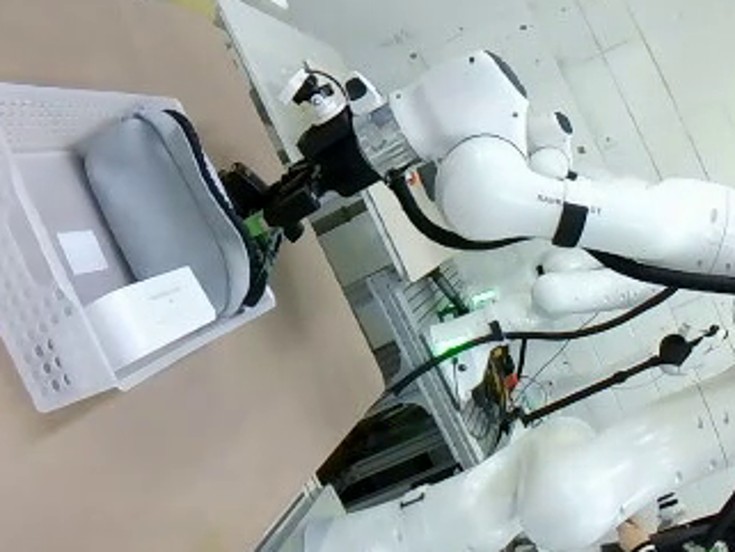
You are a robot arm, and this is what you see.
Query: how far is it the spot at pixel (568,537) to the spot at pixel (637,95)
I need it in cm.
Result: 267.8 cm.
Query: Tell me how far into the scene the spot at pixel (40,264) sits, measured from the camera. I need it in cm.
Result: 48.3 cm.
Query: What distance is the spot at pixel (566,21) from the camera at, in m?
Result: 3.223 m.
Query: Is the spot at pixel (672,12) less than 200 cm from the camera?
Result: No.
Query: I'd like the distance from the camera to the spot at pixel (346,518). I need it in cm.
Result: 101.6 cm.
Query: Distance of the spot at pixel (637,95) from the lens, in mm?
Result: 3193 mm.
